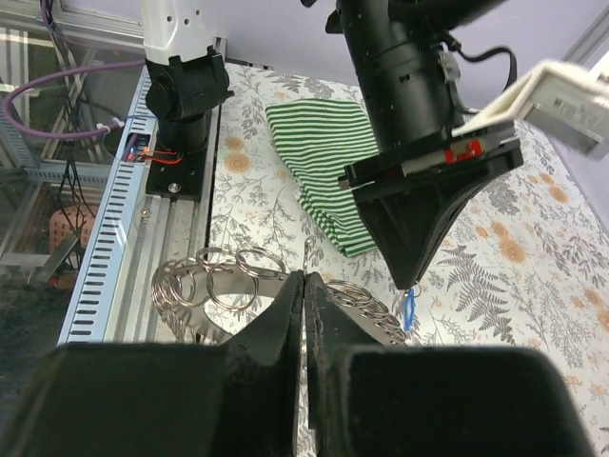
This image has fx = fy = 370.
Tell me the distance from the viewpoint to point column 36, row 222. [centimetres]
Measured from the camera, point column 36, row 222 is 49.6 cm away.
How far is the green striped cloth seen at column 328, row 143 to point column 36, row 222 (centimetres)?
The straight-line distance between the green striped cloth seen at column 328, row 143 and point column 36, row 222 is 43.4 cm.
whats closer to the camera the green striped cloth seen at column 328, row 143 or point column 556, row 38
Checking the green striped cloth seen at column 328, row 143 against point column 556, row 38, the one with less depth is the green striped cloth seen at column 328, row 143.
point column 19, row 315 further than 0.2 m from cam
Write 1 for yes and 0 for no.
1
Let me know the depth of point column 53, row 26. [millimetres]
From where the picture was taken, point column 53, row 26 is about 623 mm away.
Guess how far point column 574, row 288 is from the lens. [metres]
Point column 574, row 288 sits 0.577 m from the camera.
